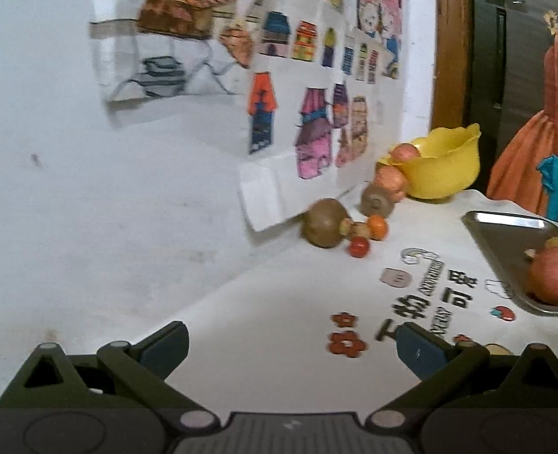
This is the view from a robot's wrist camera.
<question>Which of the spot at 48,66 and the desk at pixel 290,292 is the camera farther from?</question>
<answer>the desk at pixel 290,292</answer>
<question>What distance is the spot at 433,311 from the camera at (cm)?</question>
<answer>28.0 cm</answer>
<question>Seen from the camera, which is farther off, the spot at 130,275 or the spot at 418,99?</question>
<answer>the spot at 418,99</answer>
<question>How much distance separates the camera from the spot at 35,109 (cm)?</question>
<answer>13.8 cm</answer>
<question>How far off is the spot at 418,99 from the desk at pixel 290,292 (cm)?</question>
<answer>63.3 cm</answer>
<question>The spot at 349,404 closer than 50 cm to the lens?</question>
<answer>yes</answer>
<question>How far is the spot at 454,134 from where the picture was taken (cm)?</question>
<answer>60.9 cm</answer>
